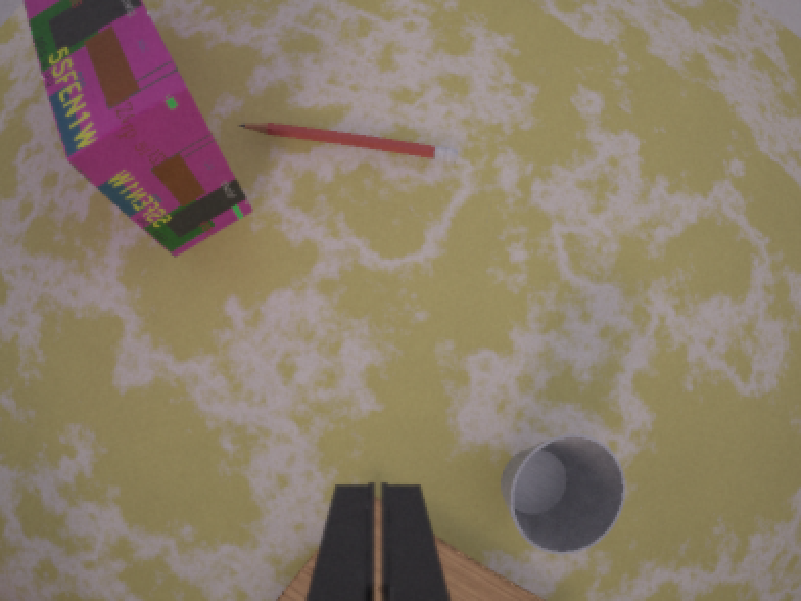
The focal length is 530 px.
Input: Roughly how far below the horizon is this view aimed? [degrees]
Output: 77
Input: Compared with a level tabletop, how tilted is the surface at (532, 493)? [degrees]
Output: 0
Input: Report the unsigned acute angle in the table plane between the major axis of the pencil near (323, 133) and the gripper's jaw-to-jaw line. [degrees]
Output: 10
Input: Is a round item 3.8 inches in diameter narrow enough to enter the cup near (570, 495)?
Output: no
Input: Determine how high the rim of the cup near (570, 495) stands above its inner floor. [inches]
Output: 1.9
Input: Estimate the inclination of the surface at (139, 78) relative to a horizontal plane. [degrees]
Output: 0
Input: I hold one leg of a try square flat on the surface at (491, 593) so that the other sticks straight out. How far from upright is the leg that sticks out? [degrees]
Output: 0
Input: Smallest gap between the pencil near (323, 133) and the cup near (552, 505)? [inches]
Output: 5.9
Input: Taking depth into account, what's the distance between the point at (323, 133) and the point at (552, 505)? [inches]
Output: 8.9
